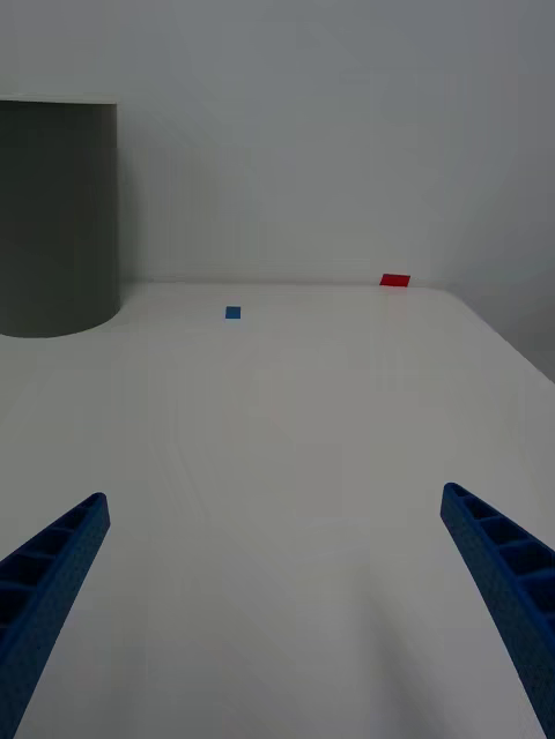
The depth of the gray bin at pixel (x=52, y=221) is 45.0 centimetres.
As the crow flies, the gray bin at pixel (x=52, y=221) to pixel (x=17, y=579) is 41.5 centimetres.
The z-distance from the camera to pixel (x=43, y=61) is 53.0 centimetres.
